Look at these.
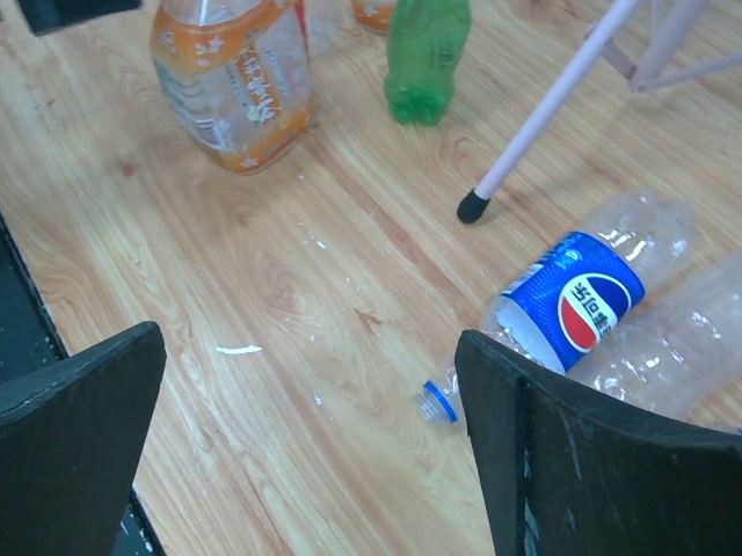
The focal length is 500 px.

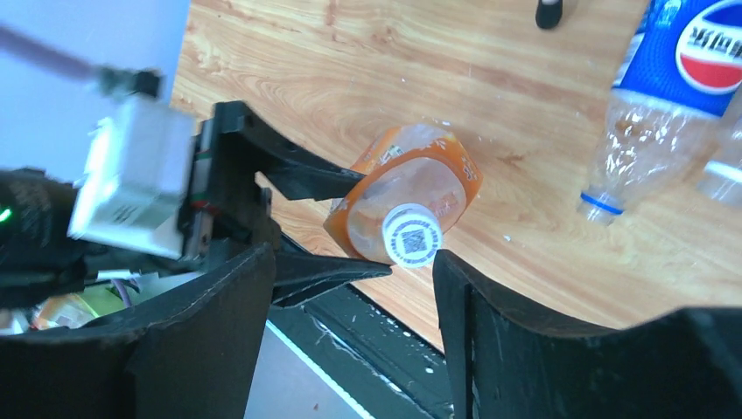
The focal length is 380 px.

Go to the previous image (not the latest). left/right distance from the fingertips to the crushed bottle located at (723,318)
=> right by 25 cm
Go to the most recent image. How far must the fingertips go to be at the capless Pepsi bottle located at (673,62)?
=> 24 cm
